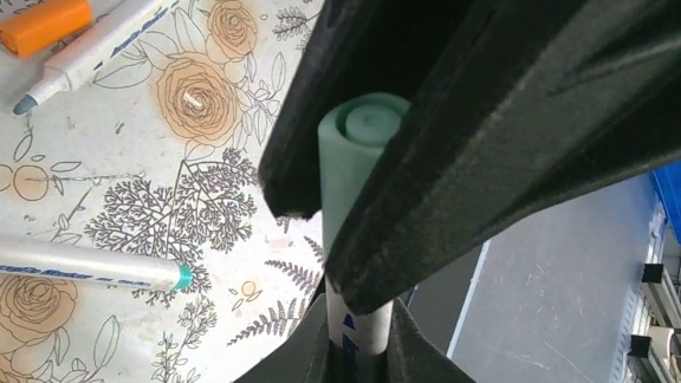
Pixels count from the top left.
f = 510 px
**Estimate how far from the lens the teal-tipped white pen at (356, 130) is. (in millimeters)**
61

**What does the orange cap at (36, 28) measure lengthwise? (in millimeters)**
32

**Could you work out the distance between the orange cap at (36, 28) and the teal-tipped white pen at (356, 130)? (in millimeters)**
171

